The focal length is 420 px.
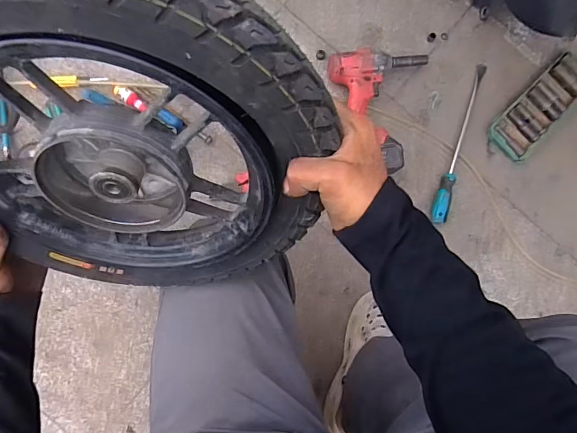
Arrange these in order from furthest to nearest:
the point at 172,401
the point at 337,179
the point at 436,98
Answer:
1. the point at 436,98
2. the point at 172,401
3. the point at 337,179

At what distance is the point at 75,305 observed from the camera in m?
0.79

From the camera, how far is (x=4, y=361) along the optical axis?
0.41 meters

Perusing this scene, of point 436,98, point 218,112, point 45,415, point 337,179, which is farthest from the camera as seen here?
point 436,98

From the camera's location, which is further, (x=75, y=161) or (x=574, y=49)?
(x=574, y=49)

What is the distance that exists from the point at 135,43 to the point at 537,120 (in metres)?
0.89

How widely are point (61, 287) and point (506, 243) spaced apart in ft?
2.92

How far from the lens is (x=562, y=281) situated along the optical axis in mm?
895

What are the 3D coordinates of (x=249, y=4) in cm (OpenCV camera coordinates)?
(-2.4, -12.6, 25.2)

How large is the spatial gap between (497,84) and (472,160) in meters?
0.17

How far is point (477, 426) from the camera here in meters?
0.32

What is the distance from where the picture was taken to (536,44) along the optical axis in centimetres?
92.9

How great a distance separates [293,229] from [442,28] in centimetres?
73.3

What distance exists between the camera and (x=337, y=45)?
89.9 cm

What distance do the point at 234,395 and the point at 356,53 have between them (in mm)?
668

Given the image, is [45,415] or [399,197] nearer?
[399,197]

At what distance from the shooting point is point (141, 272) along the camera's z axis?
0.47m

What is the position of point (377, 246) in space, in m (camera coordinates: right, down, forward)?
(0.071, 0.024, 0.341)

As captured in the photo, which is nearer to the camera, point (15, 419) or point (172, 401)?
point (15, 419)

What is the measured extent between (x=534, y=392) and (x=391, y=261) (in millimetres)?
135

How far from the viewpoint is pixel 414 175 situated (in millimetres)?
872

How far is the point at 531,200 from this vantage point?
0.90m

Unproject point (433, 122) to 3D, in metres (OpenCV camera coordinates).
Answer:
(0.305, -0.197, 0.891)
